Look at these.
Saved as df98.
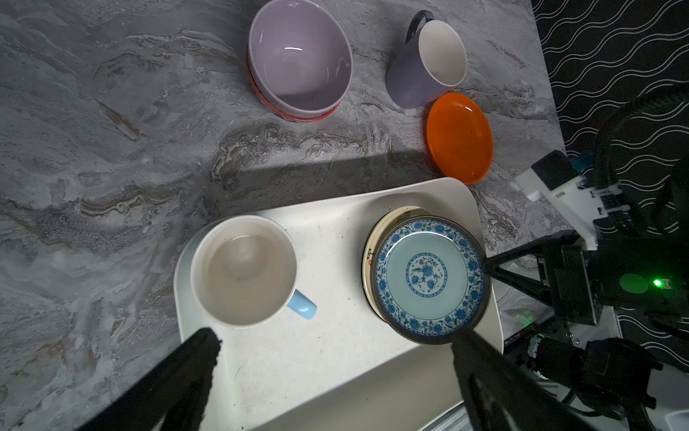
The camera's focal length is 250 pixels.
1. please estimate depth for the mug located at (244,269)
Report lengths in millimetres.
289
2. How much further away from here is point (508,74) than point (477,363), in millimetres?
445
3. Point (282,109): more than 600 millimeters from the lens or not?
No
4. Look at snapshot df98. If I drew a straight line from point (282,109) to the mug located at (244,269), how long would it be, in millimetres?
173
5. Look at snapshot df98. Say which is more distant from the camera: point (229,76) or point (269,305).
point (229,76)
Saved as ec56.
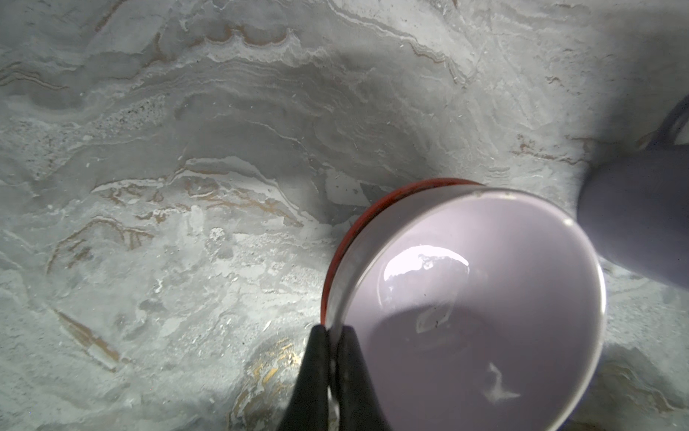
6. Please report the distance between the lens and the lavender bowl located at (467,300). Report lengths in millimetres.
145
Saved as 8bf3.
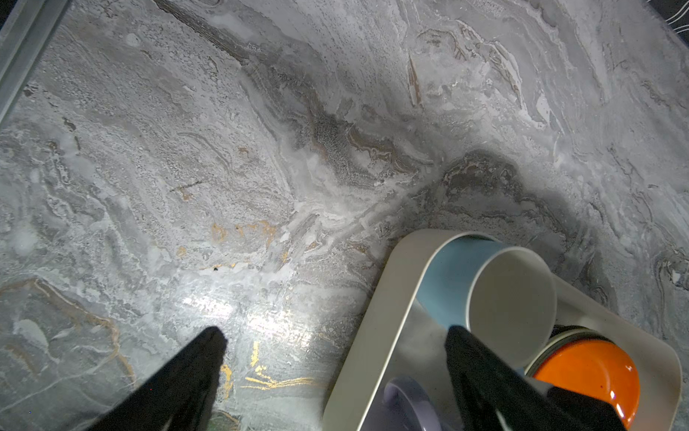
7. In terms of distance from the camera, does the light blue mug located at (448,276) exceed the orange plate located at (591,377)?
No
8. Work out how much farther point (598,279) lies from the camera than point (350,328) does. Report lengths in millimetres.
99
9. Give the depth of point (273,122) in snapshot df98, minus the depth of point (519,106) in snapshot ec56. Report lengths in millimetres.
141
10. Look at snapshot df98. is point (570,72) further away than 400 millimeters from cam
Yes
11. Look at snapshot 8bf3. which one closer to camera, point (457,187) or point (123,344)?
point (123,344)
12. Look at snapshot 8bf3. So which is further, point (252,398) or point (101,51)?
point (252,398)
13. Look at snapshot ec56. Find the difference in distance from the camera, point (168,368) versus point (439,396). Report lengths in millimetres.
36
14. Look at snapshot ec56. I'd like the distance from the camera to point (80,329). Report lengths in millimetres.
158
